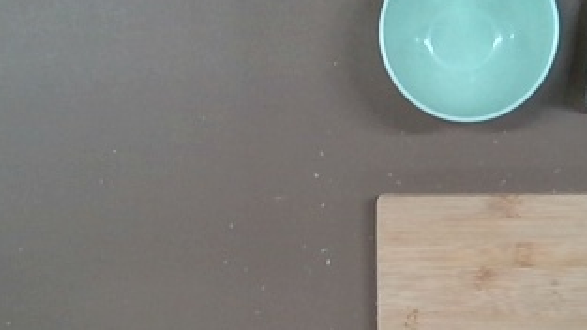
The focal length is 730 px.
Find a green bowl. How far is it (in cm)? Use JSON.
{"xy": [471, 19], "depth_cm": 52.2}
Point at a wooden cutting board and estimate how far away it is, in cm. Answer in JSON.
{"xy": [529, 312], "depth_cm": 55.5}
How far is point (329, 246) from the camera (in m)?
0.569
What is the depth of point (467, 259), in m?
0.551
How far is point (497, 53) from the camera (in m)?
0.524
